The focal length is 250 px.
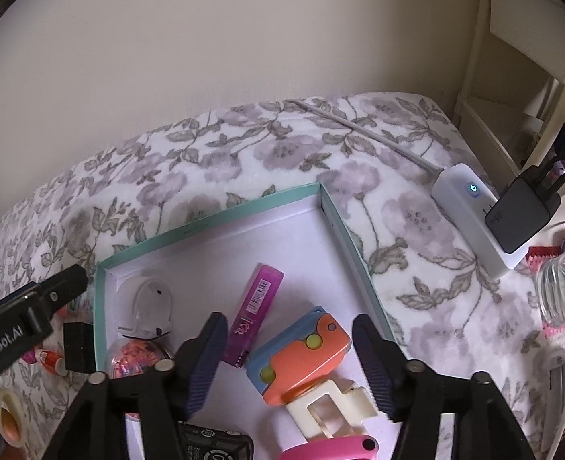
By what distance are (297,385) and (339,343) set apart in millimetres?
37

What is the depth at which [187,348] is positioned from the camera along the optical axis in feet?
0.265

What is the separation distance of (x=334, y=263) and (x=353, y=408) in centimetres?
11.3

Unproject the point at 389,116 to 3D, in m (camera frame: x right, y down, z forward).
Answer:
(0.147, -0.162, 0.297)

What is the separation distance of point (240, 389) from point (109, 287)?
6.46 inches

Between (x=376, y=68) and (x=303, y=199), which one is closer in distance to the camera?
(x=303, y=199)

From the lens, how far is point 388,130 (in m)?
0.280

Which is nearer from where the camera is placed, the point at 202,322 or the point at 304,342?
the point at 304,342

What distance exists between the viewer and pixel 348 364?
15.3 cm

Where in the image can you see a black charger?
[521, 214]

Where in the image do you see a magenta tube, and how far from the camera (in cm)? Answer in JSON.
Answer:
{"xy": [253, 314], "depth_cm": 17.1}

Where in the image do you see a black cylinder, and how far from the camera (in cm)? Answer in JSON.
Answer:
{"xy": [219, 453], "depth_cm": 10.4}

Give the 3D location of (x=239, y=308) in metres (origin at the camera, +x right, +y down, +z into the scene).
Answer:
(-0.034, 0.061, 0.186)

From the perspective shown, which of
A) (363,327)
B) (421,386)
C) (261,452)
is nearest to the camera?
(421,386)

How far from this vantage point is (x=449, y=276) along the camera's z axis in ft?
0.578

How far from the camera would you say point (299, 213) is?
0.736ft

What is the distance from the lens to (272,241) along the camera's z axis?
21.3cm

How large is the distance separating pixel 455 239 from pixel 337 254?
0.119 metres

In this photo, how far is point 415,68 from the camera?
30.5 centimetres

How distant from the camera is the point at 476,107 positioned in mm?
296

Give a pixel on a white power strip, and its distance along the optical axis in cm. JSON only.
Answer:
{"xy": [469, 218], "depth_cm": 17.9}
